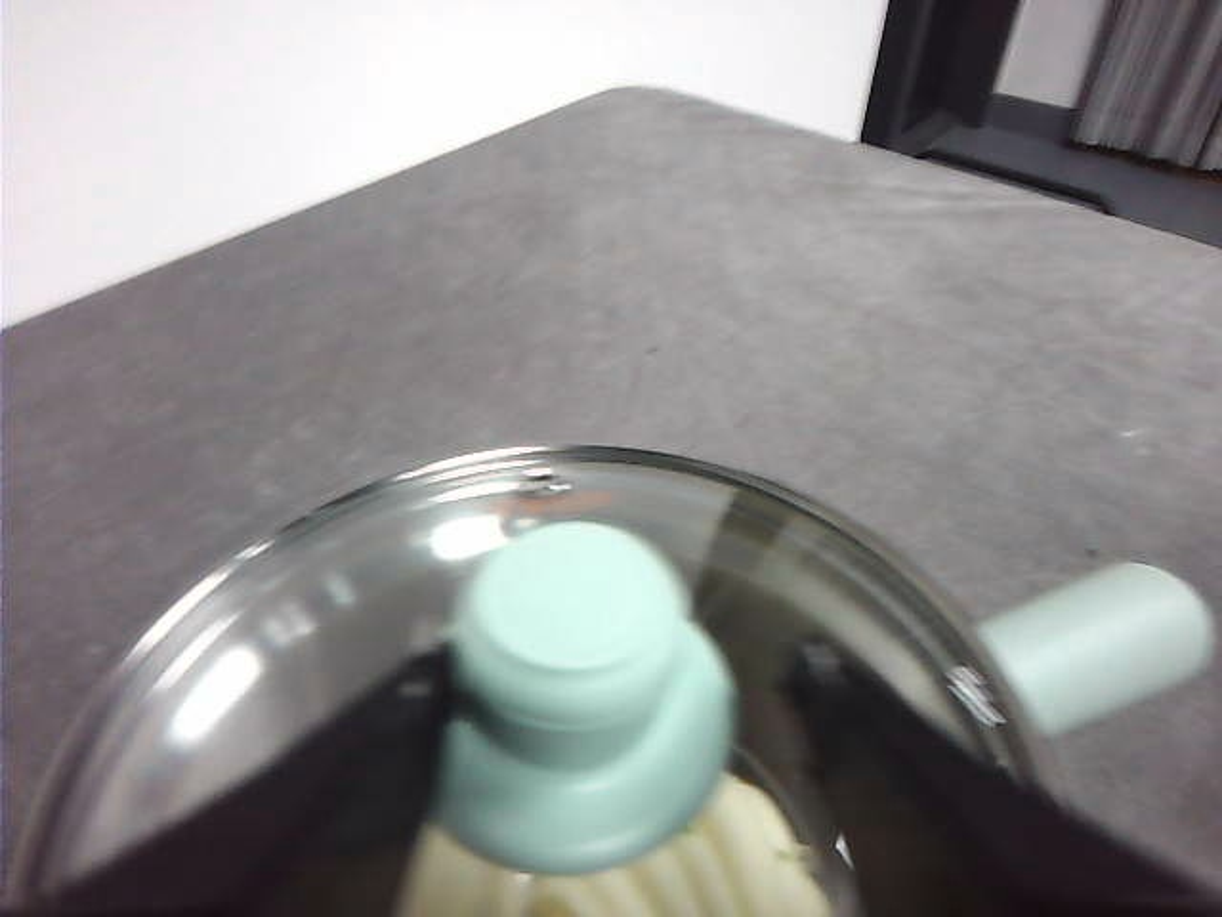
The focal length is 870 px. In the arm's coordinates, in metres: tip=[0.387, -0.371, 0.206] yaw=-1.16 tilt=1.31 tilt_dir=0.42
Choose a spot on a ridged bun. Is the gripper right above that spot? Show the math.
Ridged bun: at (631, 885)
Where the gripper would land: (632, 668)
Offset right in the image ≈ -0.001 m
Offset up in the image ≈ -0.006 m
Image right, in the arm's axes = (cos(yaw), sin(yaw)) = (cos(-1.16), sin(-1.16)) = (0.399, -0.917)
Image up, in the arm's axes = (-sin(yaw), cos(yaw)) = (0.917, 0.399)
Move = offset right × image right + offset up × image up = -0.001 × (0.399, -0.917) + (-0.006) × (0.917, 0.399) = (-0.006, -0.001) m
Target = tip + move = (0.387, -0.371) + (-0.006, -0.001) = (0.381, -0.372) m
Distance to move = √((-0.006)² + (-0.001)²) = 0.006 m
Lined up (within 0.02 m)? 0.006 < 0.02, so yes
